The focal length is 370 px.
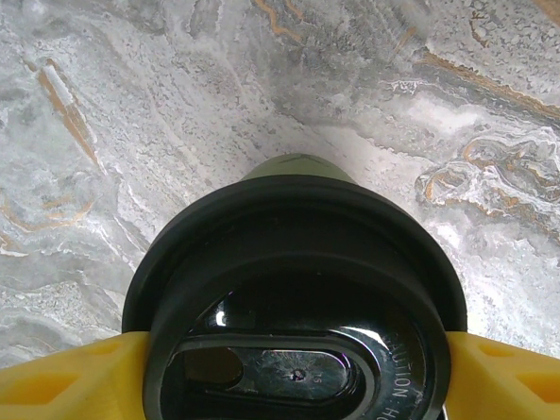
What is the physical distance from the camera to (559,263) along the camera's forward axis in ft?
0.668

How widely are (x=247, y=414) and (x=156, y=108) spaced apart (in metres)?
0.150

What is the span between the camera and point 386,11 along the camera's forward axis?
16.6cm

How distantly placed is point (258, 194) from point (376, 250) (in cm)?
2.8

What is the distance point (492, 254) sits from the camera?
20.3 centimetres

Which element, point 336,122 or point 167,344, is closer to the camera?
point 167,344

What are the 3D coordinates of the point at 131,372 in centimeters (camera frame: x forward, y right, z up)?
(7.9, -3.2, -3.5)

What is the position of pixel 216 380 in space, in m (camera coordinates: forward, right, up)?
(0.089, -0.015, -0.041)

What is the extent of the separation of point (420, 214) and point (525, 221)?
0.058m

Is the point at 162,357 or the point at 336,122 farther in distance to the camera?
the point at 336,122

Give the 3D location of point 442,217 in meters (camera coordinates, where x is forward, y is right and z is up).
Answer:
(0.198, 0.088, -0.004)

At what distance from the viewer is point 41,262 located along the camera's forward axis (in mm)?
219

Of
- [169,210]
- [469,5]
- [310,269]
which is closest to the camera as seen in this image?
[310,269]

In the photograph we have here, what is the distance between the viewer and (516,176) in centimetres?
18.8

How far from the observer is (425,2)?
0.539ft

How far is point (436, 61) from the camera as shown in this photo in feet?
0.565

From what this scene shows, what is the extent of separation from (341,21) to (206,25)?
0.204ft

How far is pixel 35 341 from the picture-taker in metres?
0.238

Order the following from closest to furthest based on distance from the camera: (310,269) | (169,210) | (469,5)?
1. (310,269)
2. (469,5)
3. (169,210)

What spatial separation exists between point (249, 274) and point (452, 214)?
0.521ft

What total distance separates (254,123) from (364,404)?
138mm

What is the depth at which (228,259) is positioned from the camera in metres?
0.076

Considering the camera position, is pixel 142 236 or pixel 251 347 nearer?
pixel 251 347
